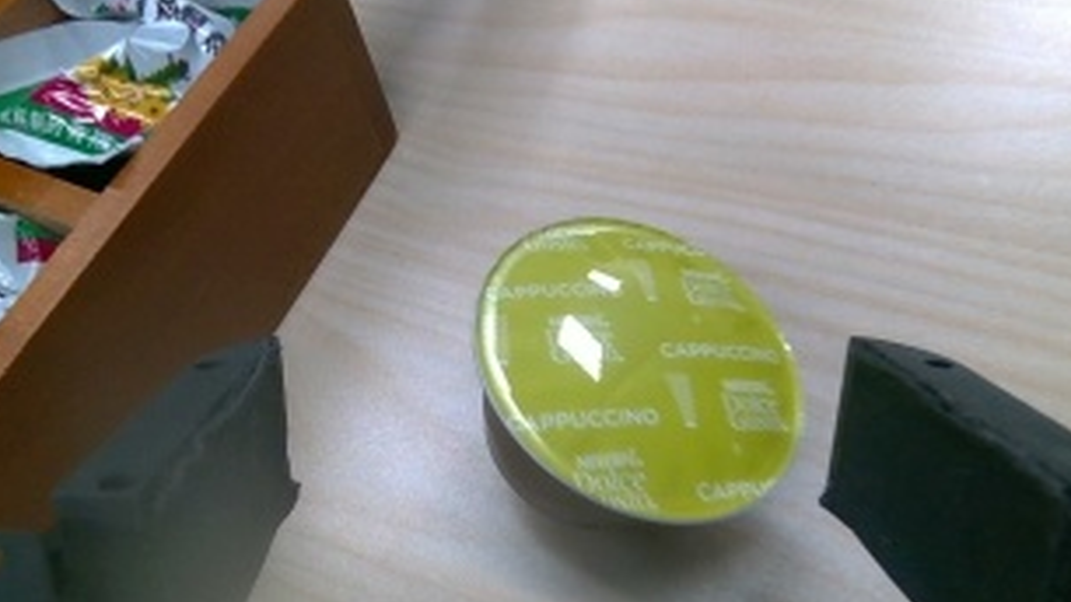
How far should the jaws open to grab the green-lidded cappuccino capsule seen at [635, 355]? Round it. 5 cm
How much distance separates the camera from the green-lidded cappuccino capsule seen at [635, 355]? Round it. 11 cm
